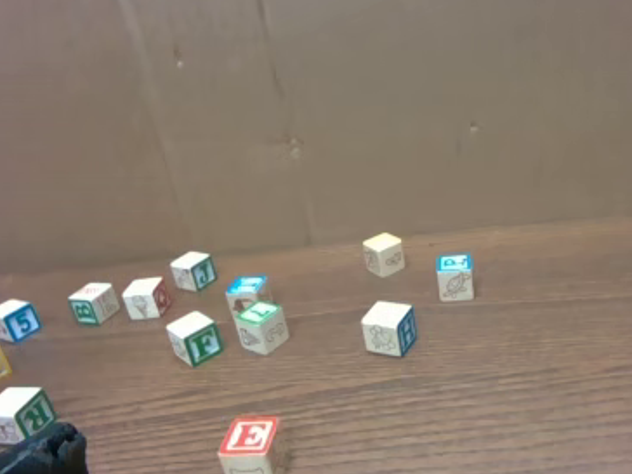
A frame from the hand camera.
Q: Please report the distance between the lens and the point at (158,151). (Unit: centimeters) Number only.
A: 64.9
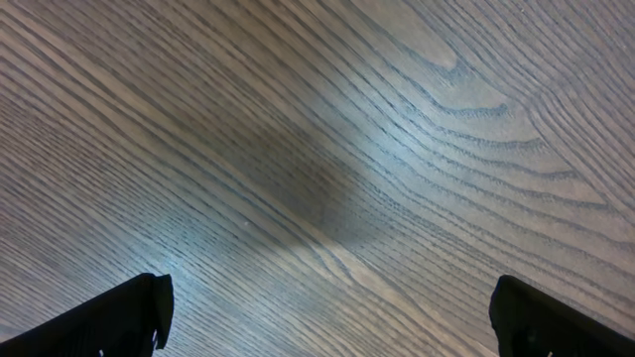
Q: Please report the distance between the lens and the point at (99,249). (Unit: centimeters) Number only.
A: 18.6
